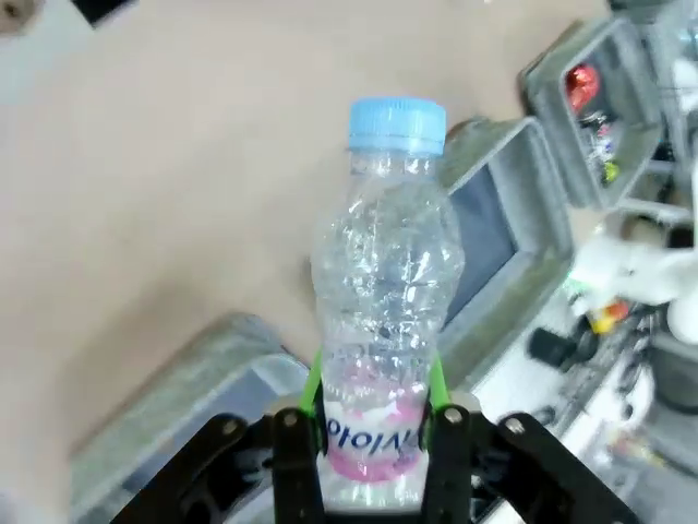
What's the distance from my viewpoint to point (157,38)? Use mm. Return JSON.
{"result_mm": 264}

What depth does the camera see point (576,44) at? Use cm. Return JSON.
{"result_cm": 43.0}

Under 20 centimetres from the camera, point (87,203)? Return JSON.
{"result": false}

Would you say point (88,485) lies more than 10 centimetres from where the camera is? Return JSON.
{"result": true}

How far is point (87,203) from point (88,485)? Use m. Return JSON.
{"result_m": 0.233}

